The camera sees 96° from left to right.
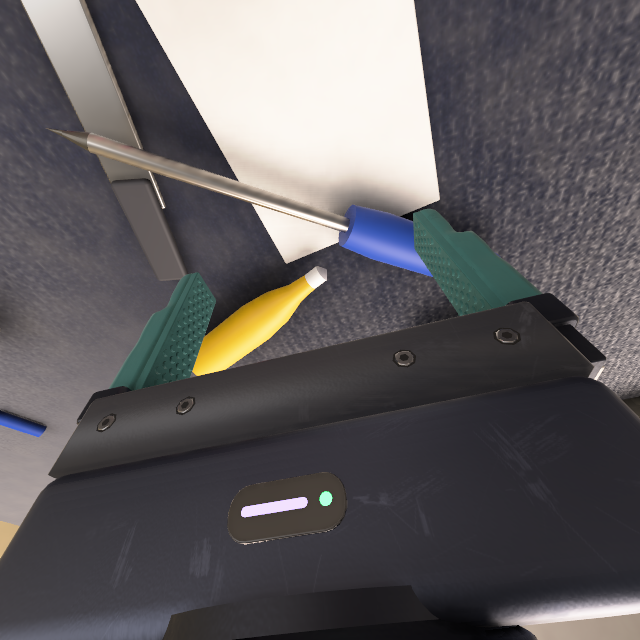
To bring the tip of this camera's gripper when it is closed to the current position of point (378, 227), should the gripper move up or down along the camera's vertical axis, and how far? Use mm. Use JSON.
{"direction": "up", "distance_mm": 41}

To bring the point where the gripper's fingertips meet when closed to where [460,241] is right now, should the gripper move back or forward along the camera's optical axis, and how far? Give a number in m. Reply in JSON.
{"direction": "back", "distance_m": 0.042}

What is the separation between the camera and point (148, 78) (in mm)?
187

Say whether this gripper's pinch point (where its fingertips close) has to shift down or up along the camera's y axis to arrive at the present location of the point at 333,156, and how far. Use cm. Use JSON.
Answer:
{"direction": "up", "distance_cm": 9.5}

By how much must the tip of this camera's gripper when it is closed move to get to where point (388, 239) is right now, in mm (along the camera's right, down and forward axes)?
(62, -33, 78)

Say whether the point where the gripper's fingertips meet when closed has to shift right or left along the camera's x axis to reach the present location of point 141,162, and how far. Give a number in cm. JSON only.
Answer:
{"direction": "left", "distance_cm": 11.0}

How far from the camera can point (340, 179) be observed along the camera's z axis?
23.2 centimetres

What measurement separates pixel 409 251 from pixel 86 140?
0.233 metres

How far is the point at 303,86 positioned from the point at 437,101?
9.6 cm

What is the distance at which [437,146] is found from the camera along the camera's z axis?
224 millimetres

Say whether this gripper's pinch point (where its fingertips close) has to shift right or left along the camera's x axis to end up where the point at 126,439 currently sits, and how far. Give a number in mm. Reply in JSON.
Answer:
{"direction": "left", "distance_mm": 36}

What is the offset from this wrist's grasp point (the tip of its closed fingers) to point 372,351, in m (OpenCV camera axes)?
(0.019, 0.038, -0.086)

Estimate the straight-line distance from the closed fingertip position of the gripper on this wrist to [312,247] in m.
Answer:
0.126

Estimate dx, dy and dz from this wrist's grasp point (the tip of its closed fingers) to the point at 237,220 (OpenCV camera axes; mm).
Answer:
(-65, -56, 102)

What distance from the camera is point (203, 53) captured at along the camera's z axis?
0.586ft

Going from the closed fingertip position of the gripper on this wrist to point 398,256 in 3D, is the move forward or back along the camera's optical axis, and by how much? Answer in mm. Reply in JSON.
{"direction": "forward", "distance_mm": 89}

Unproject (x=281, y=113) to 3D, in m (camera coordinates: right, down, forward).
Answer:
(-0.027, -0.145, 0.201)

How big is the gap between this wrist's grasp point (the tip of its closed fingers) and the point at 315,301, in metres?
0.166

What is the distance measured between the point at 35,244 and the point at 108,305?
0.076m

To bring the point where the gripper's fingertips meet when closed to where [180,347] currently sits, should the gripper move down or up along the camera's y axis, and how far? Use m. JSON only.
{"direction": "down", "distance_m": 0.043}
